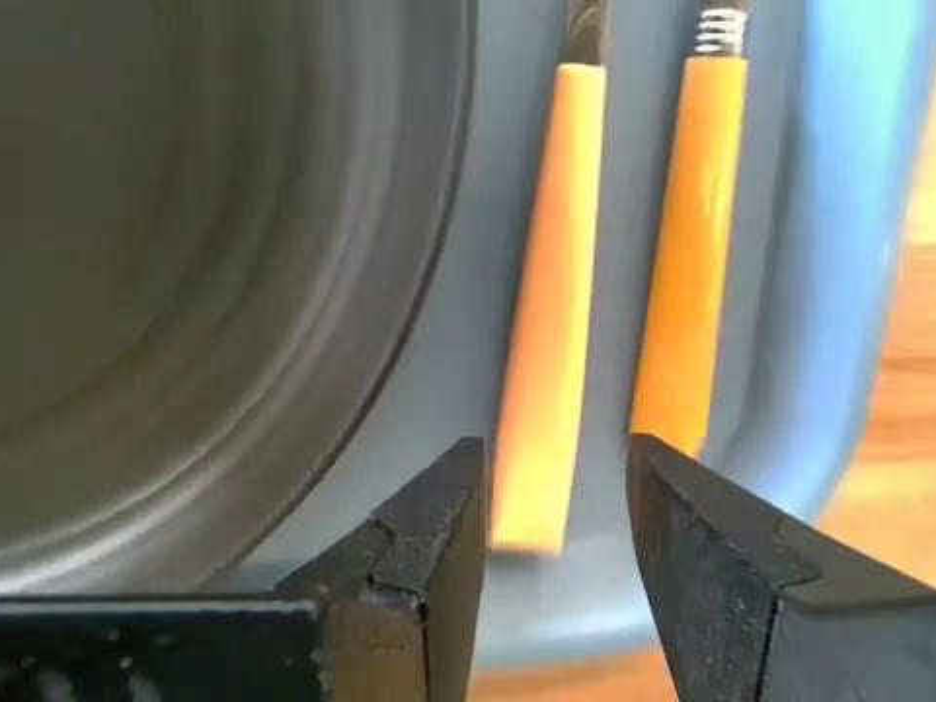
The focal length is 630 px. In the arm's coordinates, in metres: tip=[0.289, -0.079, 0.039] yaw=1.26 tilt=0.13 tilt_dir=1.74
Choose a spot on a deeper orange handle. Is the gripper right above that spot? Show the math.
Deeper orange handle: at (541, 402)
Spot straight below the gripper: (532, 389)
Error right in the image ≈ 0.002 m
Error up in the image ≈ -0.003 m
Image right, in the arm's axes = (cos(yaw), sin(yaw)) = (cos(1.26), sin(1.26)) = (0.306, 0.952)
Image up, in the arm's axes = (-sin(yaw), cos(yaw)) = (-0.952, 0.306)
Move = error right * image right + error up * image up = 0.002 * (0.306, 0.952) + (-0.003) * (-0.952, 0.306) = (0.003, 0.001) m
Goal = tip + move = (0.289, -0.079) + (0.003, 0.001) = (0.292, -0.078) m
Length of the move = sqrt(0.003^2 + 0.001^2) = 0.003 m
Lined up (within 0.02 m)? 0.003 < 0.02, so yes
